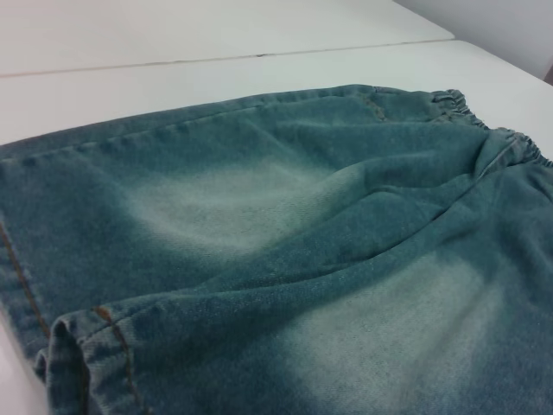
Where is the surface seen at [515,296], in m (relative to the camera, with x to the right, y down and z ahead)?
(0.163, 0.058, 0.355)

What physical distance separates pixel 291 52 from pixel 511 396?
1.494 feet

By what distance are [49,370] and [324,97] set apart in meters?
0.380

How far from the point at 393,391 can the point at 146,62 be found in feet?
1.217

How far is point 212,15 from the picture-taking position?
2.131 feet

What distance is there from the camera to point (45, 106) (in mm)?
392

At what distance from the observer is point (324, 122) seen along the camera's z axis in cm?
47.4

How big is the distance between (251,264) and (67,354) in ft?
0.328

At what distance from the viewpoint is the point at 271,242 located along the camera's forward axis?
0.328 metres

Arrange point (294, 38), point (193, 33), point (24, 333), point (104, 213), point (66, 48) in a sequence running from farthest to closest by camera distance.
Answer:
point (294, 38) → point (193, 33) → point (66, 48) → point (104, 213) → point (24, 333)

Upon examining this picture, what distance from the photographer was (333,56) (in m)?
0.653

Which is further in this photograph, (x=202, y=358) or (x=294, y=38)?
(x=294, y=38)

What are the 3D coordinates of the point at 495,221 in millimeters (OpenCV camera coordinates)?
(176, 9, 417)

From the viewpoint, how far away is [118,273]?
0.281m

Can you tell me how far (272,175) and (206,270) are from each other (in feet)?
0.401

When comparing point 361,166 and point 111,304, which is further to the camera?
point 361,166

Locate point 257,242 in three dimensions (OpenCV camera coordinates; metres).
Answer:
(-0.008, 0.020, 0.326)

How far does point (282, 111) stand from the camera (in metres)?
0.473

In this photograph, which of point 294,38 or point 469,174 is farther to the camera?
point 294,38

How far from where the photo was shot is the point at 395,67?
0.683 metres

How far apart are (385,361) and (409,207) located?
127mm

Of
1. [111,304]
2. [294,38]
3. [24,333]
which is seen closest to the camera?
[111,304]

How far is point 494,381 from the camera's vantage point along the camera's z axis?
290mm
